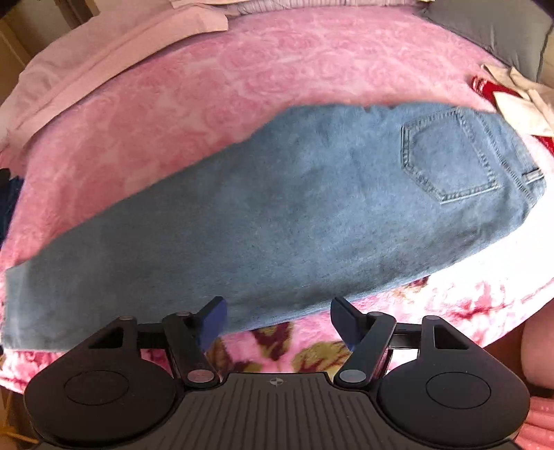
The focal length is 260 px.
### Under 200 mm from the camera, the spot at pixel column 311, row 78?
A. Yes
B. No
B. No

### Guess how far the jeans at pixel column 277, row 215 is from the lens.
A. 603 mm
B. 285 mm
B. 285 mm

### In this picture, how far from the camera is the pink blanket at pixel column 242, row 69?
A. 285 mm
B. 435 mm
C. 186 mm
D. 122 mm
B. 435 mm

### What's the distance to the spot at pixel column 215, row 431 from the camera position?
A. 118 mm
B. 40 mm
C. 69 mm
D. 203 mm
B. 40 mm

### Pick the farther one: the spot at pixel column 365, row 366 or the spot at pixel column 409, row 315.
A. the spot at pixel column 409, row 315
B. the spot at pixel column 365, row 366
A. the spot at pixel column 409, row 315

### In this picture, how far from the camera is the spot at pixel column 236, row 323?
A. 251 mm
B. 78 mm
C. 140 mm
A. 251 mm

